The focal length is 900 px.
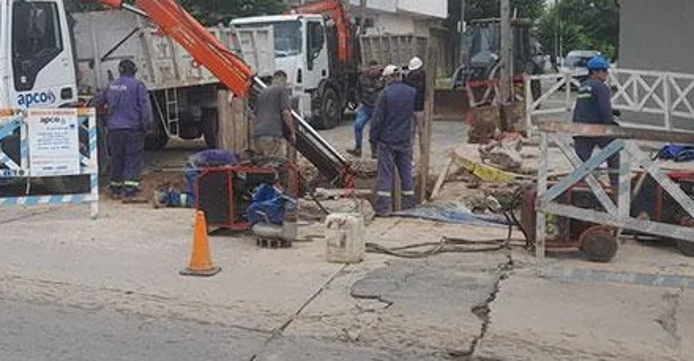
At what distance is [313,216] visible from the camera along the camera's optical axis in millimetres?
10085

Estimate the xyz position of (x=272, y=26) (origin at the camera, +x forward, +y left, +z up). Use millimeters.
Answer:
(19429, 1627, 3355)

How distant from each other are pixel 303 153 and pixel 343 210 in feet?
5.03

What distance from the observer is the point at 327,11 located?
2148 centimetres

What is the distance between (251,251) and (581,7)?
42.4m

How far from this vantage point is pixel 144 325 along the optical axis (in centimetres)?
616

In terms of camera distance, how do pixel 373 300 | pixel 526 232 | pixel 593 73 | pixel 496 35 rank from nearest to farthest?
pixel 373 300
pixel 526 232
pixel 593 73
pixel 496 35

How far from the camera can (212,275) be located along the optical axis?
24.9 feet

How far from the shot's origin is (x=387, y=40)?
2479cm

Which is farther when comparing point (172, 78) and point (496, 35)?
point (496, 35)

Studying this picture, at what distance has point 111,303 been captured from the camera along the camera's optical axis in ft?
22.0

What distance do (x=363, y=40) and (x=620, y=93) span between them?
6.87 metres

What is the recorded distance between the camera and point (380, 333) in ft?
19.8

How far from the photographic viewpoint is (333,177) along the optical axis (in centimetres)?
1188

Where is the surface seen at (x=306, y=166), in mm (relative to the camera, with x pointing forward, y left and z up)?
(12917, 578, 204)

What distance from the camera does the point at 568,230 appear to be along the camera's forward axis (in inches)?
323

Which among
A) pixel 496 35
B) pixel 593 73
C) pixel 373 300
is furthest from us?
pixel 496 35

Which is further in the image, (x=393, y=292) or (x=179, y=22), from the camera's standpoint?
(x=179, y=22)

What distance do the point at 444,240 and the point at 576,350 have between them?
123 inches

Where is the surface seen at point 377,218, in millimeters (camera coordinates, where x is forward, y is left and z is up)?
(10125, -338, -418)

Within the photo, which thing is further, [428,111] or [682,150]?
[682,150]

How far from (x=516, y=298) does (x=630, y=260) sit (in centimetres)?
182

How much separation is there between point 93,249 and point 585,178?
14.8 feet
